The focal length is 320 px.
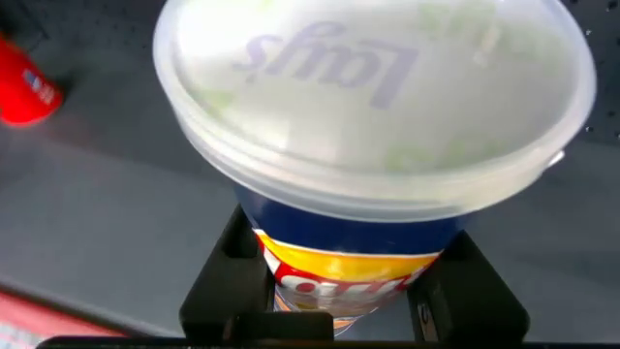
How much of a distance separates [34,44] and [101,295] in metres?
0.383

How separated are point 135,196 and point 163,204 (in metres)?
0.030

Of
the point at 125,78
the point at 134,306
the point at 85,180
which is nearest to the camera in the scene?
the point at 134,306

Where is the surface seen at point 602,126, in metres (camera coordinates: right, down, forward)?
(0.309, -0.054, 0.337)

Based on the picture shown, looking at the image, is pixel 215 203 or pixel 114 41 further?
pixel 114 41

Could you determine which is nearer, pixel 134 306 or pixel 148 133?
pixel 134 306

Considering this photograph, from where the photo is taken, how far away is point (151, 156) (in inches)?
13.10

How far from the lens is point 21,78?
319 mm

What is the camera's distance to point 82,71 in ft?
1.318

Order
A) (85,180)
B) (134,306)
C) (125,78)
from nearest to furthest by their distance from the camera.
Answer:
(134,306) < (85,180) < (125,78)

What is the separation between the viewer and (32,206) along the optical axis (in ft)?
0.983

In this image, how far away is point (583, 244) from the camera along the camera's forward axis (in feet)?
0.949

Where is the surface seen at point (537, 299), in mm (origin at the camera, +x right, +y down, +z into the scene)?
(187, 101, 263)

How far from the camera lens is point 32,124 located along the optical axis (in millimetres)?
354

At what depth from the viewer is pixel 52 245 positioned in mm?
279

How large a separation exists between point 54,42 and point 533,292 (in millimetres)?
625

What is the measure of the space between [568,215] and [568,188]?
1.30 inches

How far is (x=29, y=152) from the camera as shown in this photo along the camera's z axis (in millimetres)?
333

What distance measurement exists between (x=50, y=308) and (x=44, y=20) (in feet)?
1.261

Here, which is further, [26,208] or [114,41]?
[114,41]

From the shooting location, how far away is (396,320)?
0.250 metres

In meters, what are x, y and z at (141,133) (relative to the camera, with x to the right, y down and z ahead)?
(-0.185, -0.048, 0.349)

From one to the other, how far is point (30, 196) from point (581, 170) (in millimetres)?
557
